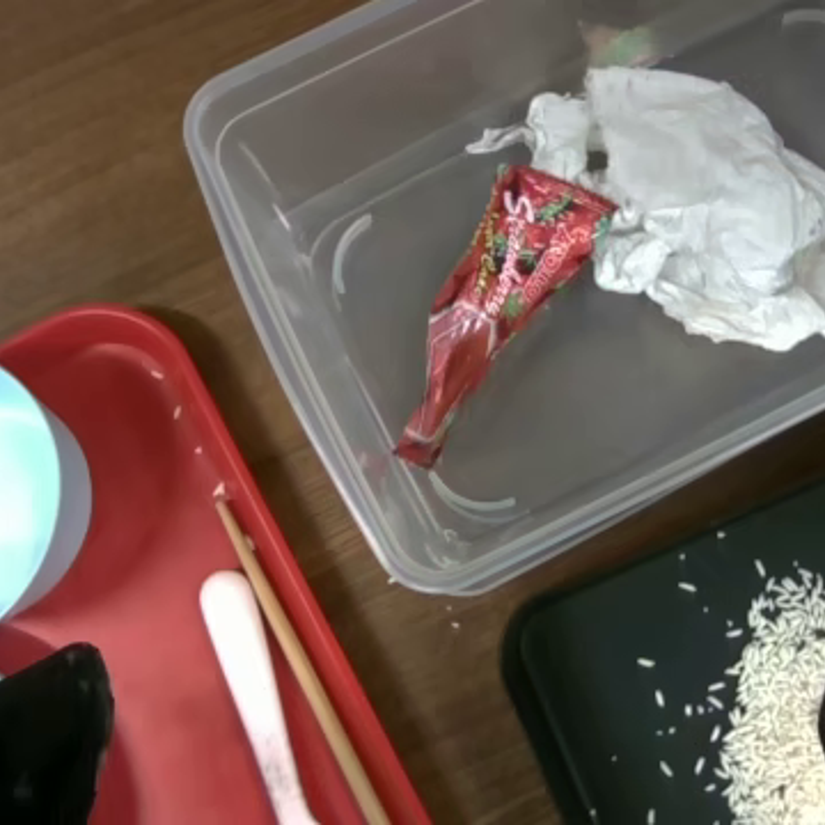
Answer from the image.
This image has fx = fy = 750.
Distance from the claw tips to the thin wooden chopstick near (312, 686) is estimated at 22.7 centimetres.
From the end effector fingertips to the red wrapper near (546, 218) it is 24.9 centimetres.
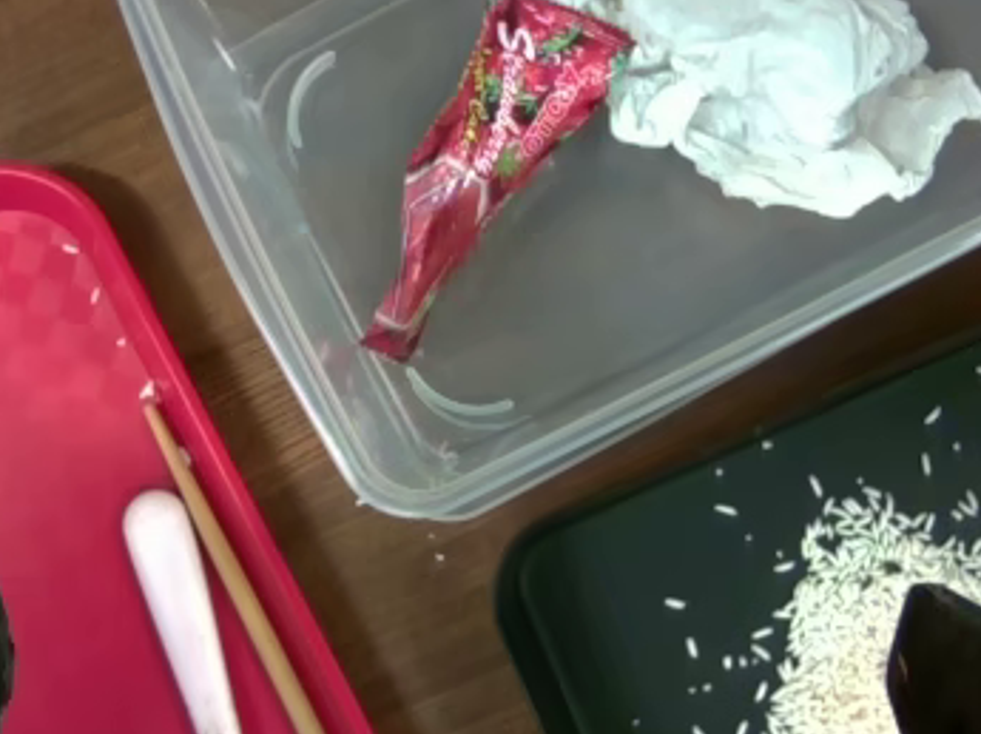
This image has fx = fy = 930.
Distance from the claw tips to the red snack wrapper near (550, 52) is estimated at 25.2 centimetres.
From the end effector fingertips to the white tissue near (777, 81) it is 22.6 centimetres.
